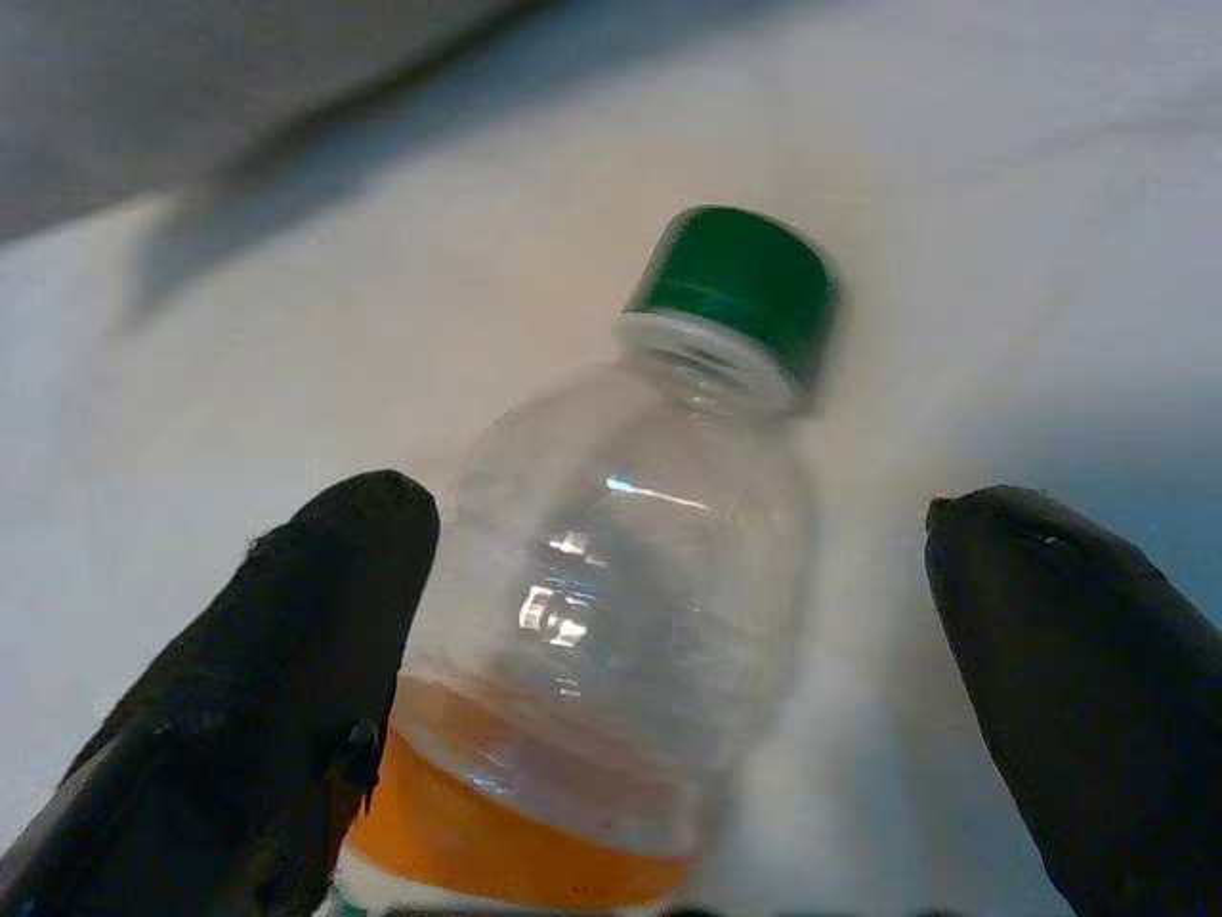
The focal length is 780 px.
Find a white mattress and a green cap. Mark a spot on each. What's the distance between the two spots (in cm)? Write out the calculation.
White mattress: at (1003, 167), depth ~ 12.3 cm
Green cap: at (728, 266), depth ~ 12.1 cm
Gap across the image ~ 4.7 cm
Depth gap = 12.3 - 12.1 = 0.2 cm
Straight-line distance = sqrt(gap across the image**2 + depth gap**2) = sqrt(4.7**2 + 0.2**2) = 4.7 cm
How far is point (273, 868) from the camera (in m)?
0.064
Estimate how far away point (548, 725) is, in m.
0.120
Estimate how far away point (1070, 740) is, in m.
0.074
